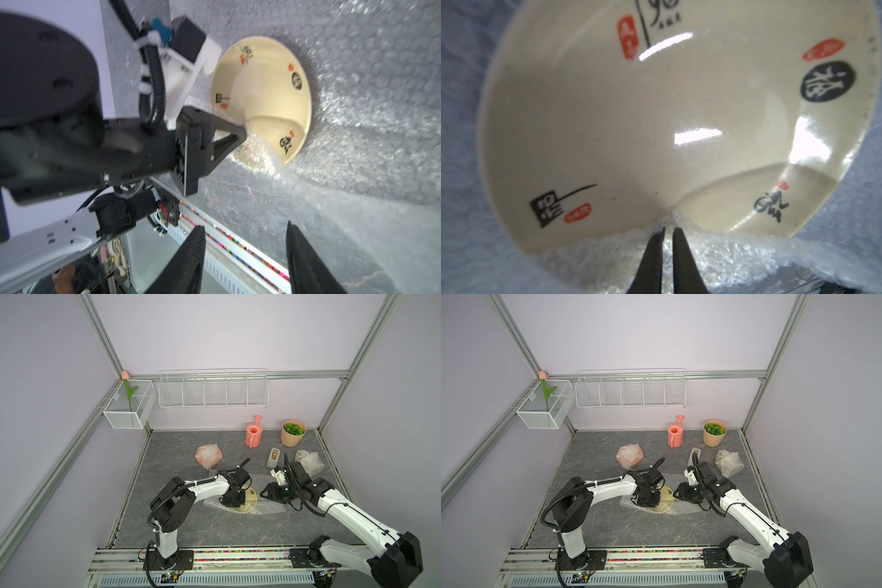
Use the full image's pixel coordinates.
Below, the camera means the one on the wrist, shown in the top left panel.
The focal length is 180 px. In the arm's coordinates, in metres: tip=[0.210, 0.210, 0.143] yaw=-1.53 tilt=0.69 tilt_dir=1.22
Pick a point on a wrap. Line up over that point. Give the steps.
Wrap: pixel (375, 88)
Going straight down, the gripper lands at: (316, 162)
Gap right in the picture ~ 0.043 m
Gap up in the picture ~ 0.074 m
Picture right, in the arm's axes = (cos(yaw), sin(yaw)) = (cos(-1.53), sin(-1.53)) = (0.041, -0.999)
Picture up, in the arm's axes = (-sin(yaw), cos(yaw)) = (0.999, 0.041)
Move = gap right * picture right + gap up * picture up = 0.043 * (0.041, -0.999) + 0.074 * (0.999, 0.041) = (0.076, -0.040) m
New position = tip + move = (0.210, 0.210) + (0.076, -0.040) = (0.286, 0.170) m
Distance to move = sqrt(0.076**2 + (-0.040)**2) = 0.086 m
Already lined up (within 0.02 m)? 0.086 >= 0.02, so no
